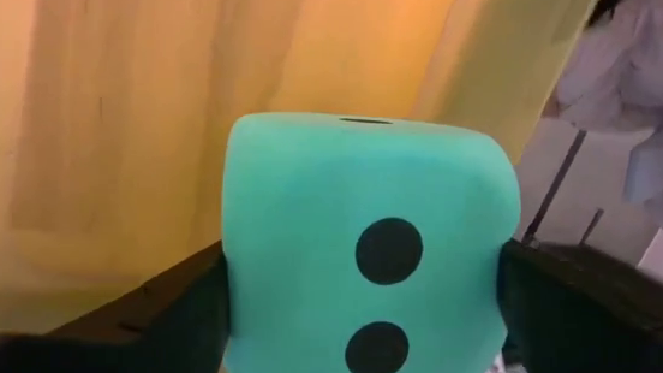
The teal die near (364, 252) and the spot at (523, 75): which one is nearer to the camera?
Going with the teal die near (364, 252).
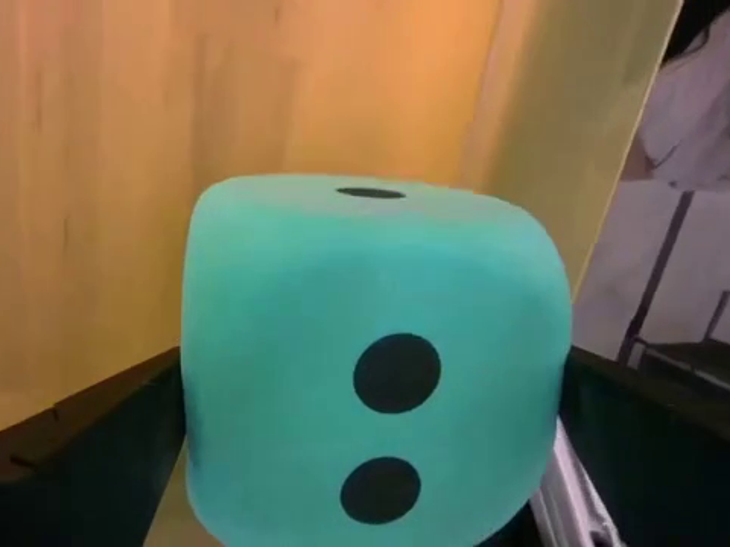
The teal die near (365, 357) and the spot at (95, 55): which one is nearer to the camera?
Going with the teal die near (365, 357).
